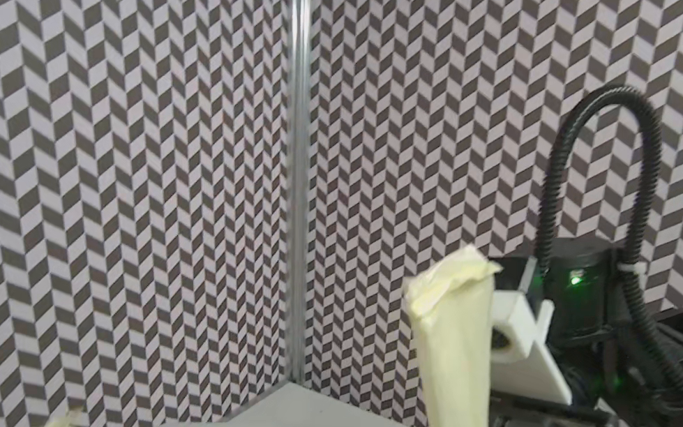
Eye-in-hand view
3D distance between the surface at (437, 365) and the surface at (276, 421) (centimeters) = 71
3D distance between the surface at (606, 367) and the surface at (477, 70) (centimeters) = 54
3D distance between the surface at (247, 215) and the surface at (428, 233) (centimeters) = 32
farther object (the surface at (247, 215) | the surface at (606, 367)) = surface at (247, 215)
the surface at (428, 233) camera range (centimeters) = 83
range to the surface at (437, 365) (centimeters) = 17
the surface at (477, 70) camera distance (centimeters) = 77
